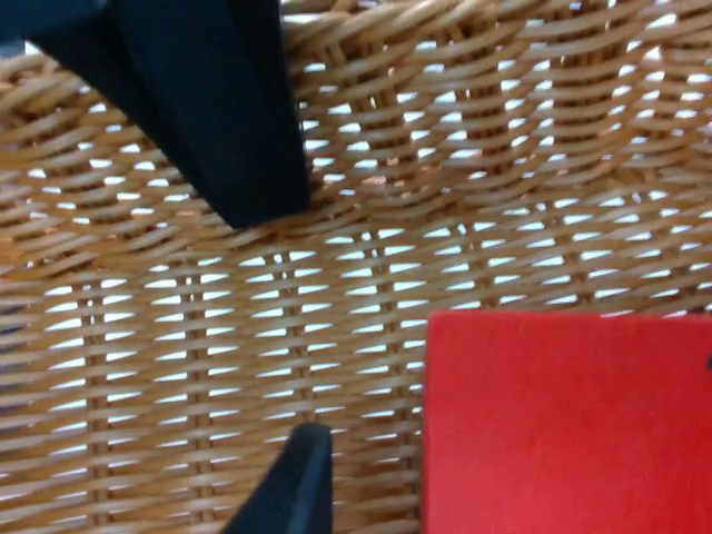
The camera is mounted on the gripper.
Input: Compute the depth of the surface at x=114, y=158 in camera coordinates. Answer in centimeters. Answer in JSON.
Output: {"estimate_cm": 16.2}
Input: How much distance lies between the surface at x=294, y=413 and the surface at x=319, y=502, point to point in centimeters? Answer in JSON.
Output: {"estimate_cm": 9.6}
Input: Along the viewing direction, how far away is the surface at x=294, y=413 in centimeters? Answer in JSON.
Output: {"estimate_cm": 18.4}
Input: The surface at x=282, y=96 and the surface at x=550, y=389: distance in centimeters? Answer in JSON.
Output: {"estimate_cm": 7.9}
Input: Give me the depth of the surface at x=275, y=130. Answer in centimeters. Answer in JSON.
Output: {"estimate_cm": 14.4}
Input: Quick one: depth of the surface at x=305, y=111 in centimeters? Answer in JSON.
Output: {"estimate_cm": 16.2}
